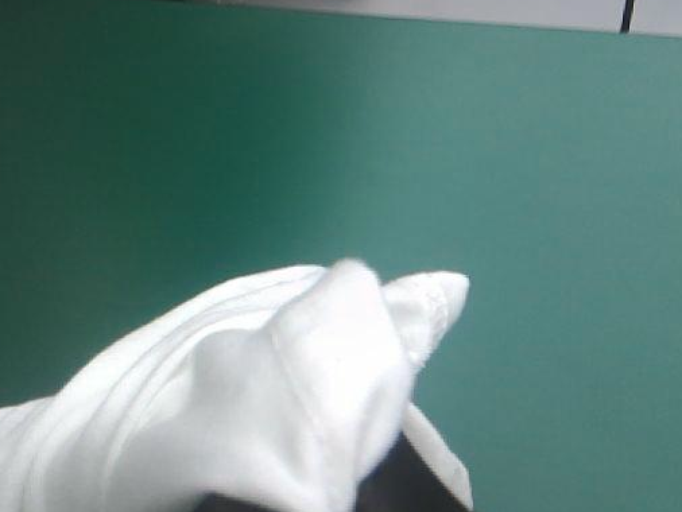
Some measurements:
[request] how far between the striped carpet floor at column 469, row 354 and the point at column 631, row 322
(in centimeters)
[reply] not visible
